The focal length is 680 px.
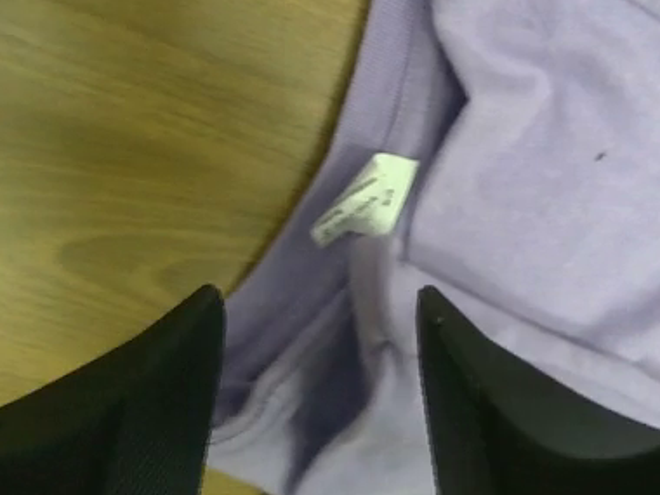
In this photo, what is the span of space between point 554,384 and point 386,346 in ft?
0.369

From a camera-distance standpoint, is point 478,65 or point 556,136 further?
point 556,136

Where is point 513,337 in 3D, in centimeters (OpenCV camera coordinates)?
(6.2, 3.0, 22.8)

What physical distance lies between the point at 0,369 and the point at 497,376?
146 millimetres

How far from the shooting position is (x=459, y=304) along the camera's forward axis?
8.52 inches

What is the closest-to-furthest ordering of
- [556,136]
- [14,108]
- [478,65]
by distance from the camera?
[14,108] < [478,65] < [556,136]

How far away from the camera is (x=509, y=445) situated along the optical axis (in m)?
0.068

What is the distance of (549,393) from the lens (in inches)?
3.49

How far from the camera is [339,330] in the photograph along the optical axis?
0.677 feet

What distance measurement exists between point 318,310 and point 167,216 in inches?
2.06

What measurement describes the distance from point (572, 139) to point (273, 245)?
98 mm

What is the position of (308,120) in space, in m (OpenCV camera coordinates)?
(-0.006, -0.035, 0.187)

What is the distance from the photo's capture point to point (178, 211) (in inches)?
7.29

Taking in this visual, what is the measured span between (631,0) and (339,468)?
174mm

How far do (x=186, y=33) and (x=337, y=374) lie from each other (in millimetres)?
109

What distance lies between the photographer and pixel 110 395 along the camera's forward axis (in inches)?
3.53

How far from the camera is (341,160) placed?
18.9 cm

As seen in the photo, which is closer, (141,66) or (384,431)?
(141,66)

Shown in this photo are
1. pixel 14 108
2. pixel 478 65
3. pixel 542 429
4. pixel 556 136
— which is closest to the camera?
pixel 542 429

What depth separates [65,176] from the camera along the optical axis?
0.570ft

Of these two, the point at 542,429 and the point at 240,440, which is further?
the point at 240,440

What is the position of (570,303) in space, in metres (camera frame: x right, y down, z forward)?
(0.083, 0.019, 0.233)

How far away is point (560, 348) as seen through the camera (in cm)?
23.8
